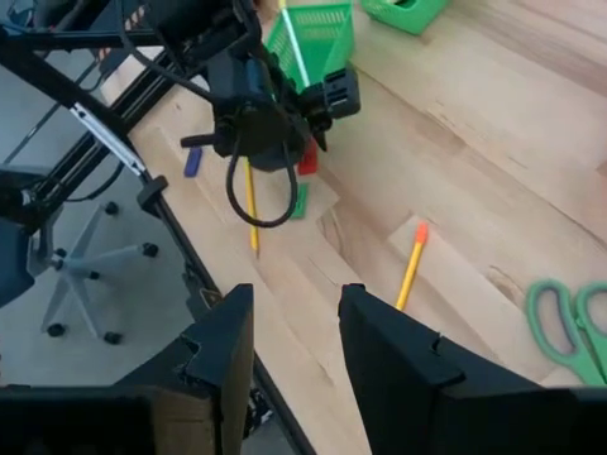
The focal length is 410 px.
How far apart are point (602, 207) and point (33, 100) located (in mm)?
3357

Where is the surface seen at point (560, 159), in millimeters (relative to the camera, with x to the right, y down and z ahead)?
(249, -66, 425)

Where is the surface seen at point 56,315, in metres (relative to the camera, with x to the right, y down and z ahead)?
(-1.194, 0.425, 1.859)

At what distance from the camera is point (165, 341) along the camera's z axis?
5.070 feet

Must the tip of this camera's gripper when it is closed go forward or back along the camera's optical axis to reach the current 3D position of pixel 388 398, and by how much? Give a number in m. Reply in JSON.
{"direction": "back", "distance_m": 0.031}

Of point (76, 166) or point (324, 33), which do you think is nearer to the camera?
point (324, 33)

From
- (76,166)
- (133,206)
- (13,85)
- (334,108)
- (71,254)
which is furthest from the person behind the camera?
(13,85)

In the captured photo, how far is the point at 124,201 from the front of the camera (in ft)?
6.346

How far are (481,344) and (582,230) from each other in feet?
0.451

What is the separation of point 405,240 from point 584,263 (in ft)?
0.514

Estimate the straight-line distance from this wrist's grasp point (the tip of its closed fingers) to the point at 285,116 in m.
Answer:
0.275

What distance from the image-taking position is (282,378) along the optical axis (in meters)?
0.458

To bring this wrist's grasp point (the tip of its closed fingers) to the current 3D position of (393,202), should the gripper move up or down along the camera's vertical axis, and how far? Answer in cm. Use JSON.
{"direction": "up", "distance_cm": 4.7}

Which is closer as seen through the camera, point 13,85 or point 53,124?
point 53,124

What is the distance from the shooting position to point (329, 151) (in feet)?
1.765

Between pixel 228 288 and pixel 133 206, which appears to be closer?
pixel 228 288

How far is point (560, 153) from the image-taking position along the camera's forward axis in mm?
427

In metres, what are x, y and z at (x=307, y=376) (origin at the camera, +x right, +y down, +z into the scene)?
(0.004, 0.162, 0.447)

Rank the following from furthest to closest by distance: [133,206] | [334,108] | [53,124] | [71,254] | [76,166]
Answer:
[53,124] → [133,206] → [71,254] → [76,166] → [334,108]

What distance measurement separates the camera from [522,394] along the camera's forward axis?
4.6 centimetres

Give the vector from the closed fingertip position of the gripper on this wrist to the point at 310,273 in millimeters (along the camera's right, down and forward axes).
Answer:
(7, 35, 379)

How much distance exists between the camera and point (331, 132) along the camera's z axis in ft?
1.793

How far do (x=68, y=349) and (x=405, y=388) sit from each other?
2.065 m

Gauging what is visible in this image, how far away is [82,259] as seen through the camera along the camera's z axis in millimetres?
1731

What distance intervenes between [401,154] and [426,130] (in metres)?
0.039

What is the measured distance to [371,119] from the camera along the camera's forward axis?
529 millimetres
